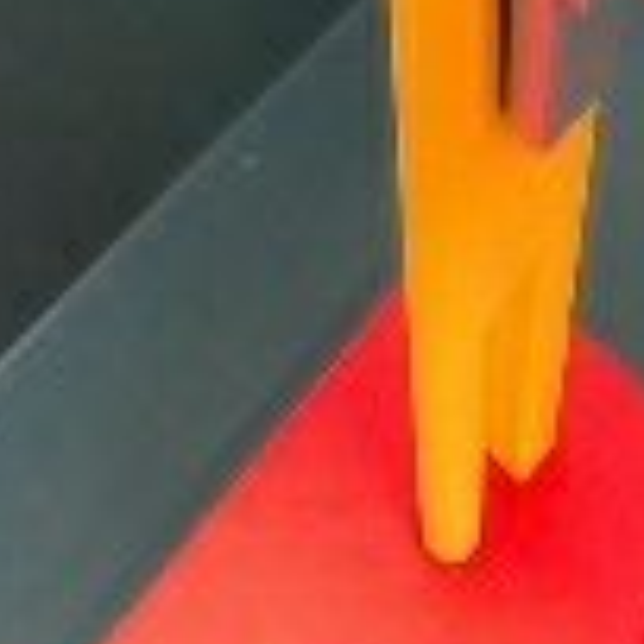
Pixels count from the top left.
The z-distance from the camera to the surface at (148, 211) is 0.36 meters.
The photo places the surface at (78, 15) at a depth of 0.32 meters.
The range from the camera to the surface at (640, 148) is 0.35 meters.
